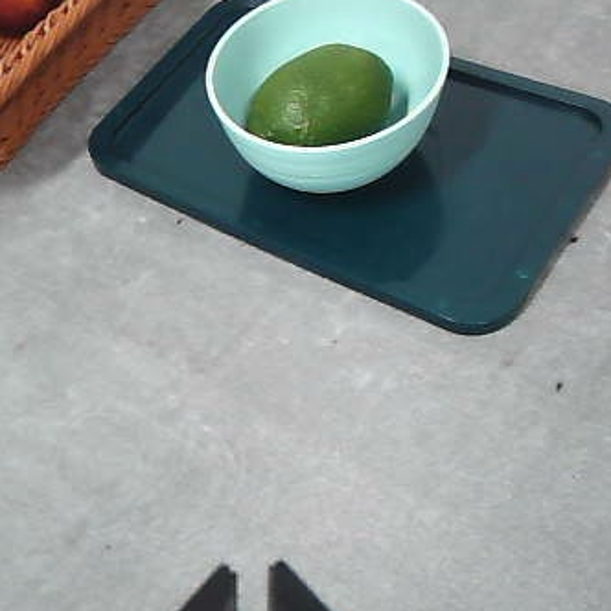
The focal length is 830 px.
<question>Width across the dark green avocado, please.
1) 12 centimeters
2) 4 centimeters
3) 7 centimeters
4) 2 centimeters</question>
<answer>3)</answer>
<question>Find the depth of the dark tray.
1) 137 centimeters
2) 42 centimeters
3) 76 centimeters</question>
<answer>2)</answer>
